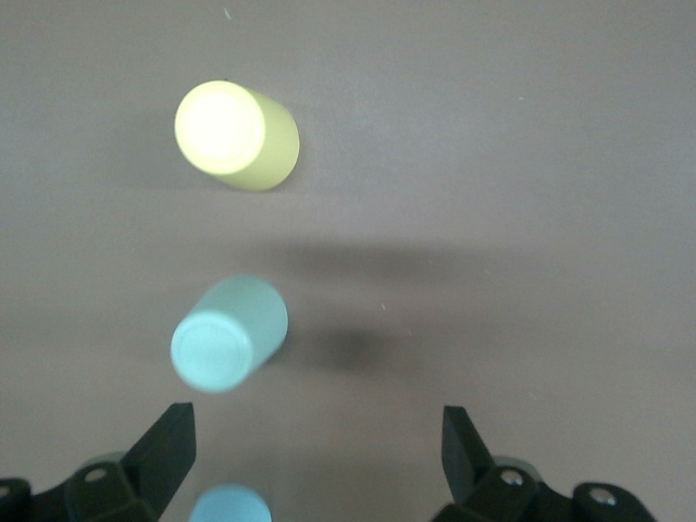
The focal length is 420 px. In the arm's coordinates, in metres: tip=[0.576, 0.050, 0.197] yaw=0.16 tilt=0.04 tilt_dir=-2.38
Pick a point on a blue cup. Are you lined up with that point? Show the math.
Blue cup: pixel (228, 505)
Where the gripper would land: (343, 301)
Gap right in the image ≈ -0.106 m
Gap up in the image ≈ -0.184 m
Image right, in the arm's axes = (cos(yaw), sin(yaw)) = (cos(0.16), sin(0.16)) = (0.987, 0.159)
Image up, in the arm's axes = (-sin(yaw), cos(yaw)) = (-0.159, 0.987)
Move = gap right · image right + gap up · image up = -0.106 · (0.987, 0.159) + (-0.184) · (-0.159, 0.987) = (-0.075, -0.198) m
Goal = tip + move = (0.576, 0.050) + (-0.075, -0.198) = (0.501, -0.148) m
Length of the move = √((-0.075)² + (-0.198)²) = 0.212 m
Lined up (within 0.02 m)? 0.212 ≥ 0.02, so no
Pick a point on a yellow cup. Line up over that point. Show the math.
Yellow cup: pixel (235, 134)
Where the gripper would land: (343, 301)
Gap right in the image ≈ -0.061 m
Gap up in the image ≈ 0.125 m
Image right, in the arm's axes = (cos(yaw), sin(yaw)) = (cos(0.16), sin(0.16)) = (0.987, 0.159)
Image up, in the arm's axes = (-sin(yaw), cos(yaw)) = (-0.159, 0.987)
Move = gap right · image right + gap up · image up = -0.061 · (0.987, 0.159) + 0.125 · (-0.159, 0.987) = (-0.080, 0.114) m
Goal = tip + move = (0.576, 0.050) + (-0.080, 0.114) = (0.496, 0.164) m
Length of the move = √((-0.080)² + 0.114²) = 0.139 m
Lined up before the move (within 0.02 m)? 0.139 ≥ 0.02, so no
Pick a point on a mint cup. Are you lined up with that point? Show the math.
Mint cup: pixel (226, 335)
Where the gripper would land: (343, 301)
Gap right in the image ≈ -0.073 m
Gap up in the image ≈ -0.003 m
Image right, in the arm's axes = (cos(yaw), sin(yaw)) = (cos(0.16), sin(0.16)) = (0.987, 0.159)
Image up, in the arm's axes = (-sin(yaw), cos(yaw)) = (-0.159, 0.987)
Move = gap right · image right + gap up · image up = -0.073 · (0.987, 0.159) + (-0.003) · (-0.159, 0.987) = (-0.072, -0.015) m
Goal = tip + move = (0.576, 0.050) + (-0.072, -0.015) = (0.504, 0.035) m
Length of the move = √((-0.072)² + (-0.015)²) = 0.074 m
Lined up (within 0.02 m)? 0.074 ≥ 0.02, so no
